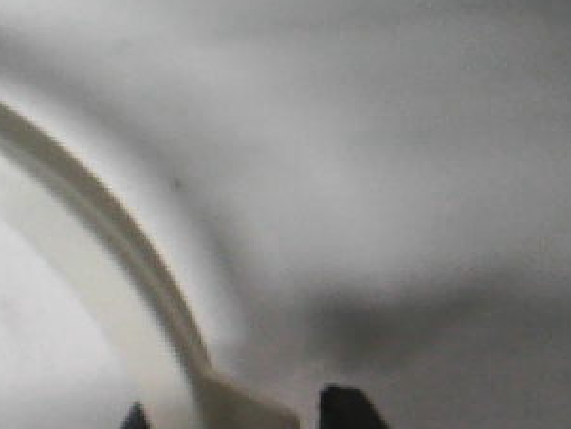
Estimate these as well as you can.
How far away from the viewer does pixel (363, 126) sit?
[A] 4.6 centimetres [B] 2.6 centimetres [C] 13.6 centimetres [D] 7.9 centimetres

C

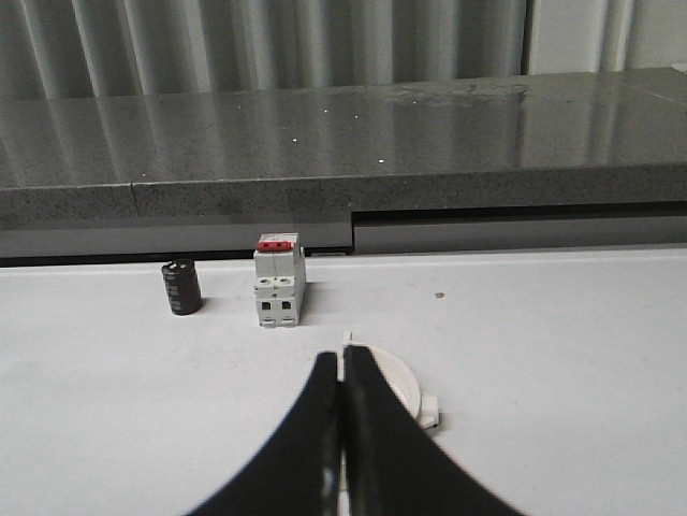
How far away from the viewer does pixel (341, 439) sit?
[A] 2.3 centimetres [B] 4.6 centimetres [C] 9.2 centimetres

C

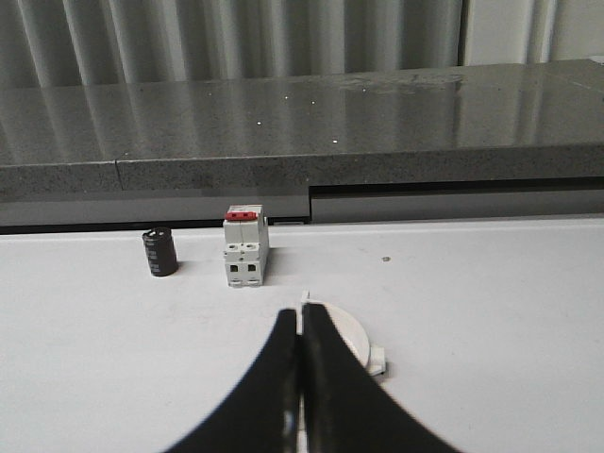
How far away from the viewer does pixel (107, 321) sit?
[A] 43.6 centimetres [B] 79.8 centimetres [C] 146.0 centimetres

A

